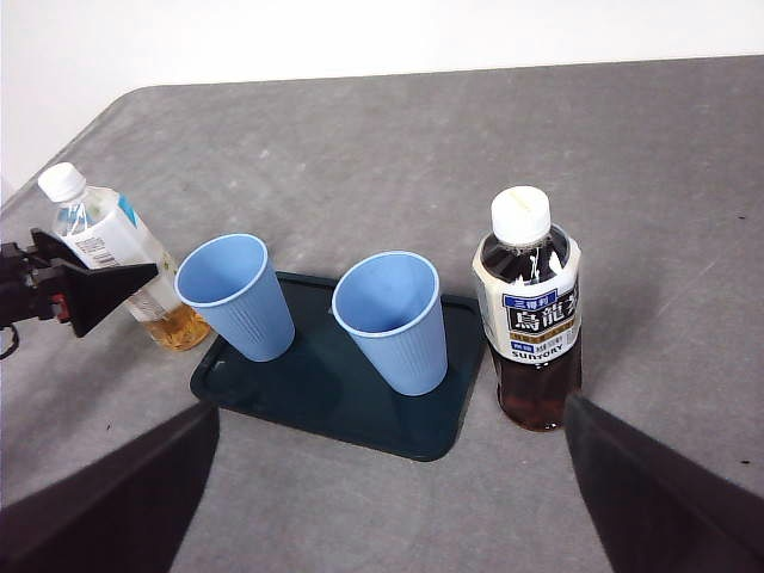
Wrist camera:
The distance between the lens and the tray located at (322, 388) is 48 centimetres.
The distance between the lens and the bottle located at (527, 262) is 30 centimetres.
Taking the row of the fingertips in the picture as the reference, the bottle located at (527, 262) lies above it.
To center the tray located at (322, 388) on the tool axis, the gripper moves 6 centimetres to the left and 19 centimetres down.
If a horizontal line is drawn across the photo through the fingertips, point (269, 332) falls above it.
